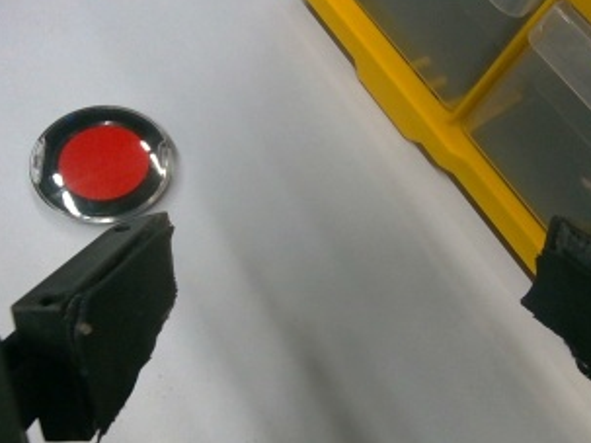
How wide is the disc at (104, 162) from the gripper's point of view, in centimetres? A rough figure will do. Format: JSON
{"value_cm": 6}
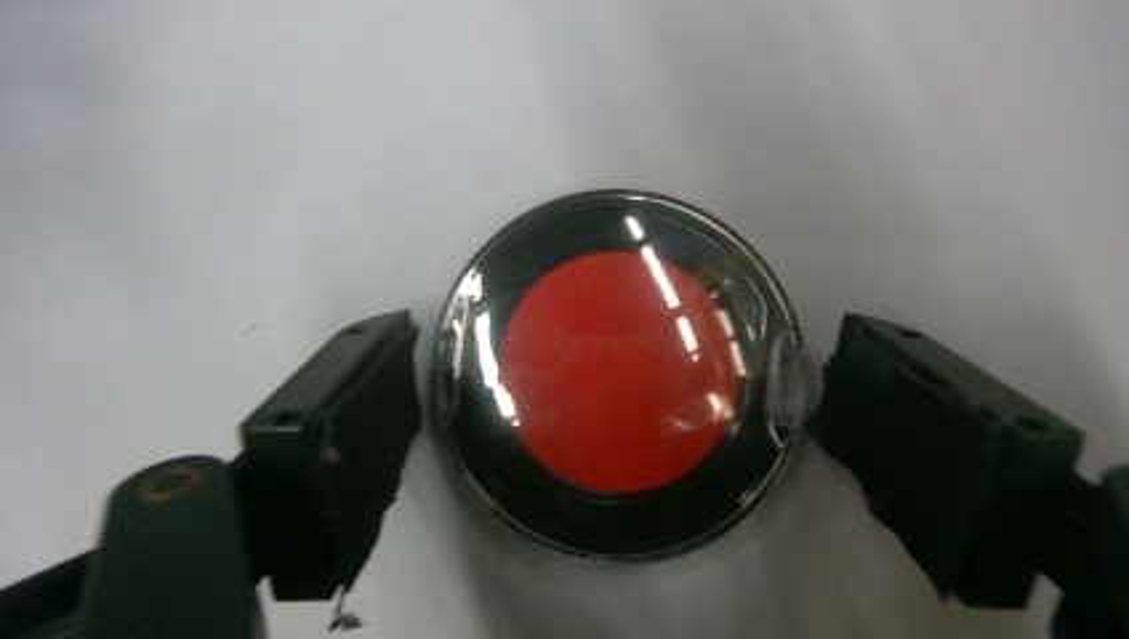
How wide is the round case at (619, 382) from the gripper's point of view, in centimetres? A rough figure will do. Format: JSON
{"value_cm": 6}
